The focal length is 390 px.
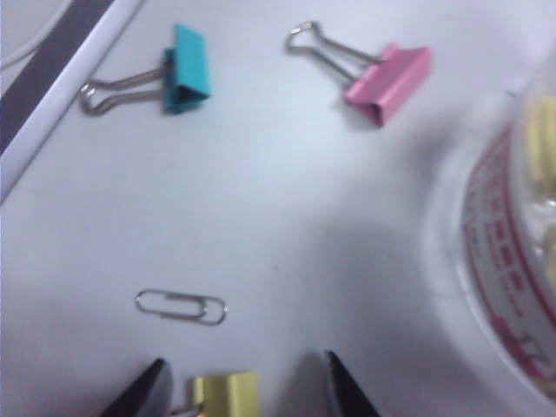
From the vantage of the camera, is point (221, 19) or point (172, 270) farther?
point (221, 19)

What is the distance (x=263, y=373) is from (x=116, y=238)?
6.3cm

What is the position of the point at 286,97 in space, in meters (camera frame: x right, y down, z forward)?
(0.000, -0.039, 0.136)

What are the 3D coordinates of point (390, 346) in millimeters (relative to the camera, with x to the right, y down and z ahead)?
(28, 37, 106)

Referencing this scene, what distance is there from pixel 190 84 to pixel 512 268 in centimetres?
10.5

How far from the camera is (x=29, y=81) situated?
0.475 feet

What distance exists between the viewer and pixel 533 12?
133 mm

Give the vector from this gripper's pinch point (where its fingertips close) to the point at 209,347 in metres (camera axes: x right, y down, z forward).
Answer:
(-0.012, 0.001, 0.018)

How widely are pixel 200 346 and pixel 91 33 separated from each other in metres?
0.121

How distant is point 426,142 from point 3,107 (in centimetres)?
14.8

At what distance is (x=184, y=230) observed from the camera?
12.5cm

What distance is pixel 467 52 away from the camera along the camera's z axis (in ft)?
0.433

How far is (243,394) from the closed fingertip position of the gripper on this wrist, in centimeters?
1.1

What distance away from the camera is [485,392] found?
100 mm

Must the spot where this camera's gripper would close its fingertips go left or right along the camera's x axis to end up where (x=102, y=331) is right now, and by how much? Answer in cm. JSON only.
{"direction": "left", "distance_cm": 4.5}

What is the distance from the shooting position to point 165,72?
14.1 cm

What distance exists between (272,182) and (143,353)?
0.063 m

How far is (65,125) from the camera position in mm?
145

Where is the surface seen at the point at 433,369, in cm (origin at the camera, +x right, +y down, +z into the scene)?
(3.8, 4.2, 10.3)

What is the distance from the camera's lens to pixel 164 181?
0.132 meters

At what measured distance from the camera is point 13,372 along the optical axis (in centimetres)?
11.8

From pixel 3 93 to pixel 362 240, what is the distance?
14.5 cm

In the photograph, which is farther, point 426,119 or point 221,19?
point 221,19

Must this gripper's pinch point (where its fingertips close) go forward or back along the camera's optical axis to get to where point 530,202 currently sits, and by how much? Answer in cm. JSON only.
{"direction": "back", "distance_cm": 2.8}
